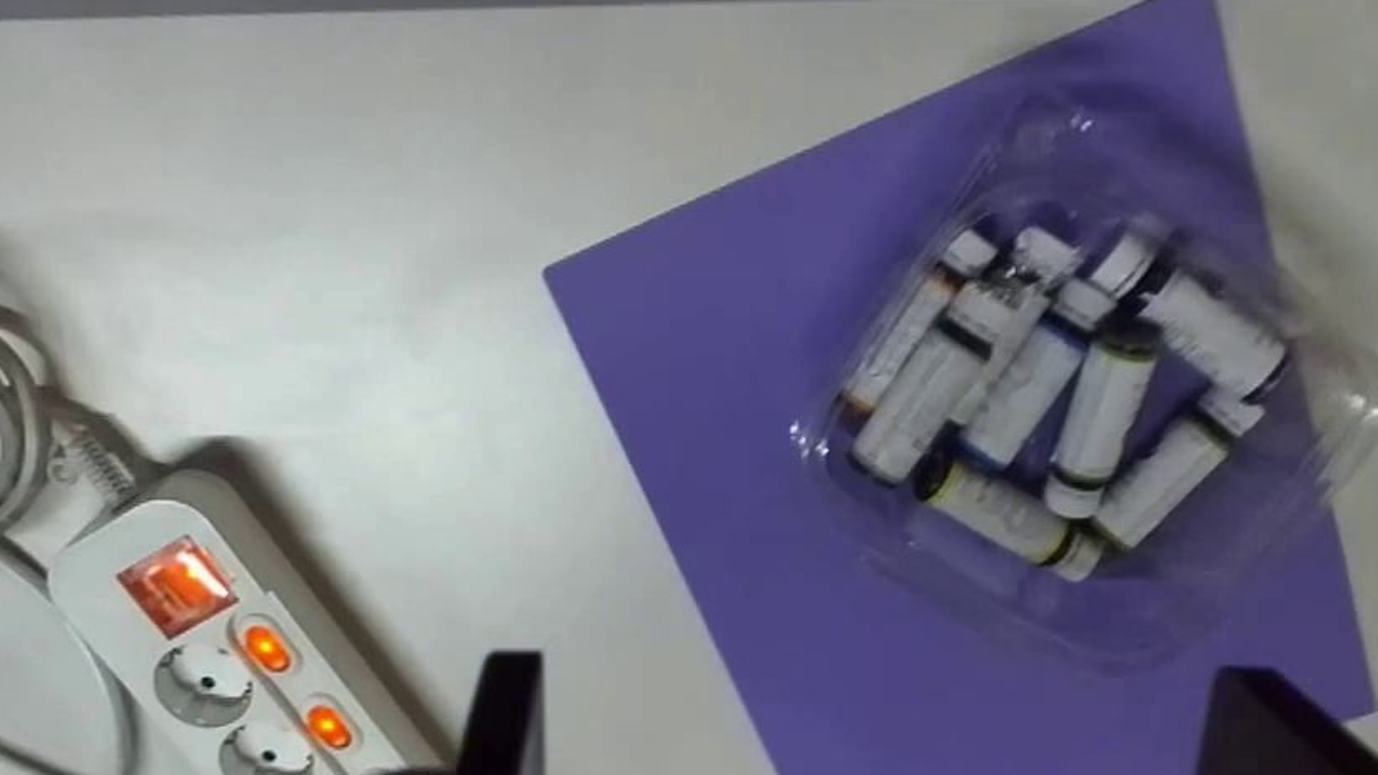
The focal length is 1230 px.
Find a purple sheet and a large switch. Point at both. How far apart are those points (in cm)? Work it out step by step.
Purple sheet: pixel (727, 508), depth ≈ 50.6 cm
Large switch: pixel (176, 587), depth ≈ 47.4 cm
Gap across the image ≈ 21.7 cm
Depth gap = 50.6 - 47.4 = 3.2 cm
Distance = sqrt(gap across the image^2 + depth gap^2) = sqrt(21.7^2 + 3.2^2) = 21.9 cm
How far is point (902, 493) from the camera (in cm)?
48.7
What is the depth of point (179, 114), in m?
0.443
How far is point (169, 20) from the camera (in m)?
0.432
